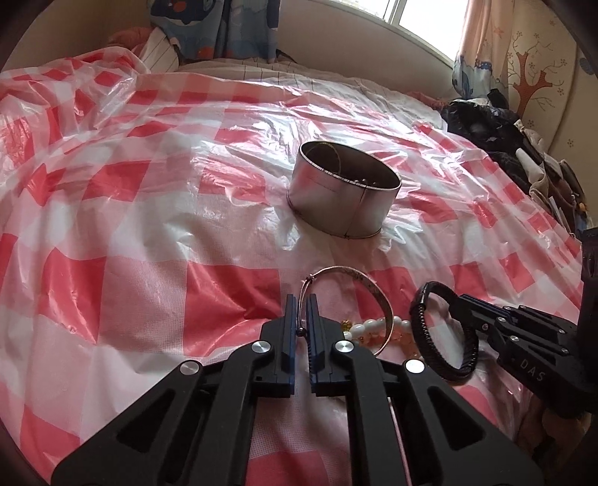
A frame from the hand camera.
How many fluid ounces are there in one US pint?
16 fluid ounces
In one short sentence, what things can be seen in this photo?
A round metal tin, some bracelets, black grippers, a checked plastic sheet, curtains, a window and a pile of clothes or bags are in view.
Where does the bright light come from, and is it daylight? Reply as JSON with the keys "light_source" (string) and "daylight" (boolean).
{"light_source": "window", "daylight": true}
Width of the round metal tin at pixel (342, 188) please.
0.088 meters
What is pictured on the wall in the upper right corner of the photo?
A tree with bare branches
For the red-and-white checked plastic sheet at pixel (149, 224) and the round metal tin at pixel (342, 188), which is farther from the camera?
The round metal tin
